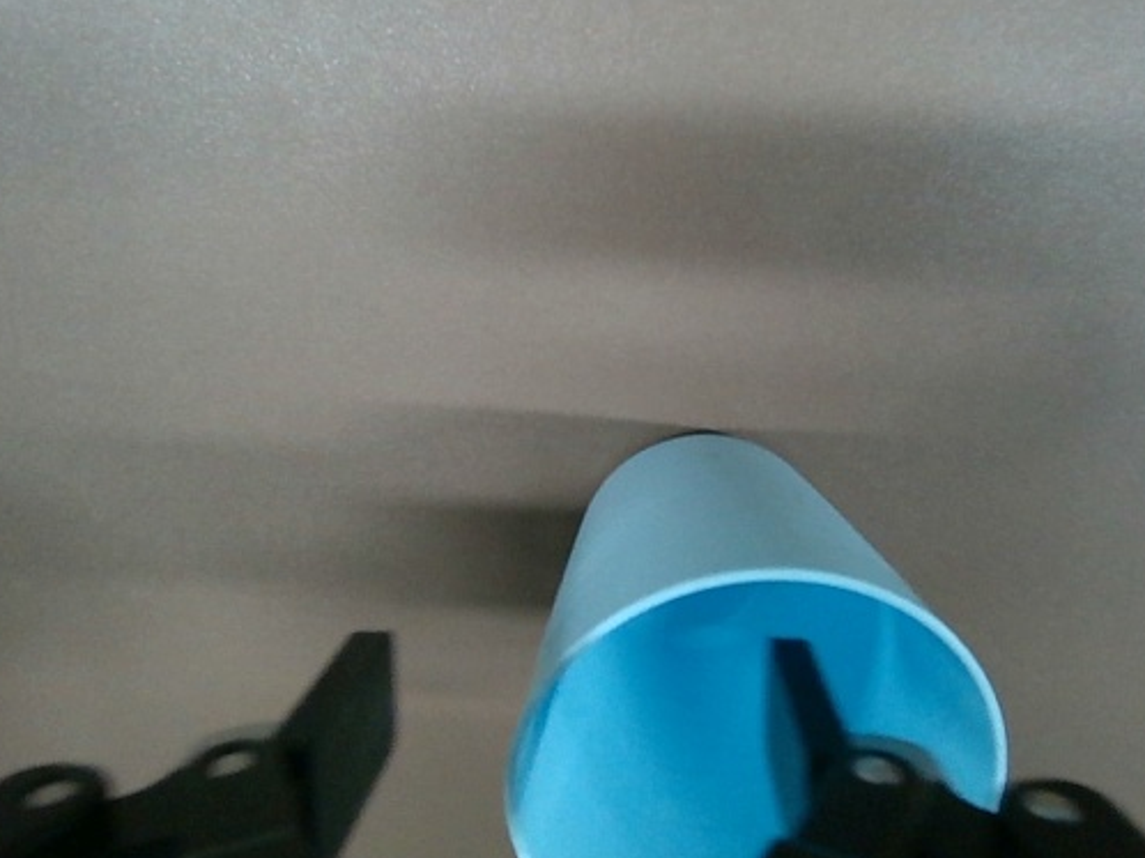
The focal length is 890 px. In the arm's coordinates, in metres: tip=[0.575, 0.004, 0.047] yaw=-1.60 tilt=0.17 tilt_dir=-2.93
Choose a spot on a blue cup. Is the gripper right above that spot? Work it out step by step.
Blue cup: at (644, 801)
Going straight down, the gripper lands at: (579, 685)
Error right in the picture ≈ 0.012 m
Error up in the picture ≈ -0.023 m
Picture right, in the arm's axes = (cos(yaw), sin(yaw)) = (cos(-1.60), sin(-1.60)) = (-0.029, -1.000)
Picture up, in the arm's axes = (-sin(yaw), cos(yaw)) = (1.000, -0.029)
Move = error right · picture right + error up · picture up = 0.012 · (-0.029, -1.000) + (-0.023) · (1.000, -0.029) = (-0.023, -0.011) m
Target = tip + move = (0.575, 0.004) + (-0.023, -0.011) = (0.552, -0.007) m
Distance to move = √((-0.023)² + (-0.011)²) = 0.025 m
Lined up (within 0.02 m)? 0.025 ≥ 0.02, so no
